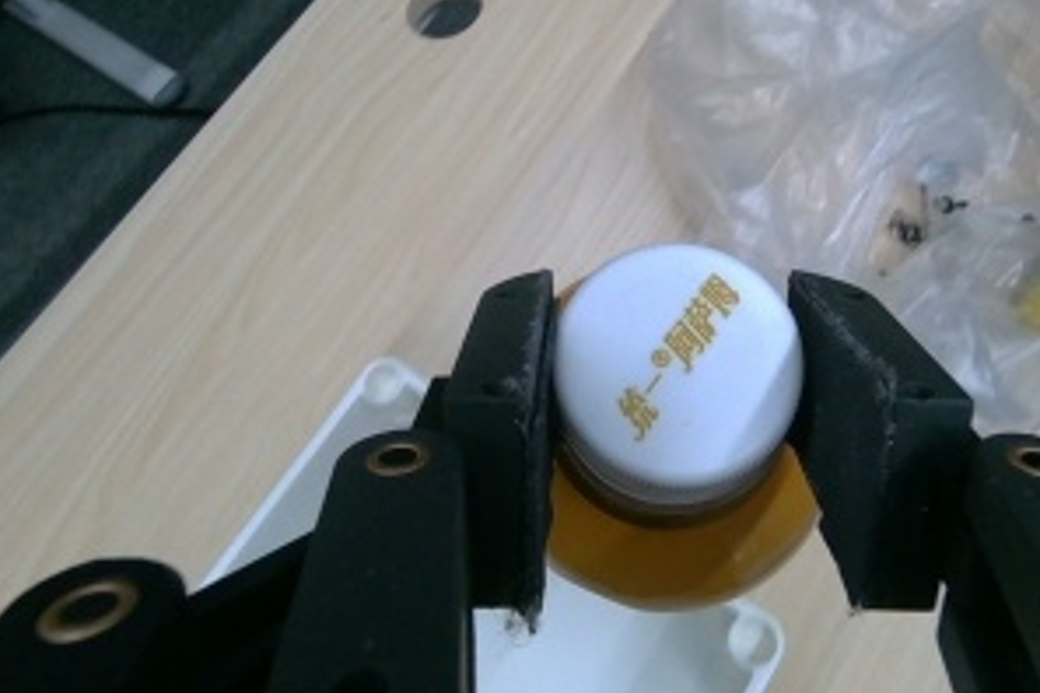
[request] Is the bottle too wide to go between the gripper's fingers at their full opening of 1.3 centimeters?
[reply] yes
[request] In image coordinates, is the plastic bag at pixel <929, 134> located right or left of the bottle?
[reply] right
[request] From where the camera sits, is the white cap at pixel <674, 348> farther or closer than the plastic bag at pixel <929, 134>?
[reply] closer
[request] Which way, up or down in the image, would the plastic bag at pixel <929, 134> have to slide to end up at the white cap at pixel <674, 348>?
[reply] down
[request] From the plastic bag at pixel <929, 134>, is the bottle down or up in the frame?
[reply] down
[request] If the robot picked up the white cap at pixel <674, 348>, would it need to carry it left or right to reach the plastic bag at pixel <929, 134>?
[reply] right
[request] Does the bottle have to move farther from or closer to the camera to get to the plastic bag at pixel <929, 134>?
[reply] farther
